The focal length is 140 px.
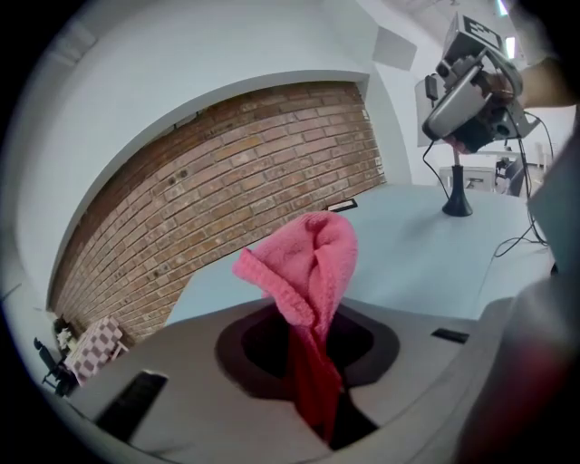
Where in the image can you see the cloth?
[313, 263]

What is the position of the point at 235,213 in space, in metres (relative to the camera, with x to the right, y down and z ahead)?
(-0.290, -0.073, 0.613)

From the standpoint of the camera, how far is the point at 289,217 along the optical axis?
0.686 m

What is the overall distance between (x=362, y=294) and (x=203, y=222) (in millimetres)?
686

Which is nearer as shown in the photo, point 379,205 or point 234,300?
point 234,300

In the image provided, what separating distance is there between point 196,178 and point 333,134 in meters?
0.721

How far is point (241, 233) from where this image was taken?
0.644 meters

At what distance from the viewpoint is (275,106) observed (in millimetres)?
522

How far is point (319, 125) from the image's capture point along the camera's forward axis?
1.973 ft

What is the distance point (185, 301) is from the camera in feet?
1.266

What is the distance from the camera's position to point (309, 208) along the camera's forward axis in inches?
27.71

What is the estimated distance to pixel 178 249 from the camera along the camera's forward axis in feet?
1.868

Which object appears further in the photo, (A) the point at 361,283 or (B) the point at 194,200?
(B) the point at 194,200

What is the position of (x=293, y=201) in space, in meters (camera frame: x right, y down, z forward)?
(-0.016, -0.135, 0.672)

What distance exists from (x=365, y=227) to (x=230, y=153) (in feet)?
2.078

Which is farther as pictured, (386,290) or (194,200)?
(194,200)

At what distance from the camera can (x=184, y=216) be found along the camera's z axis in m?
0.546

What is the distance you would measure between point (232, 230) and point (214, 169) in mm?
302
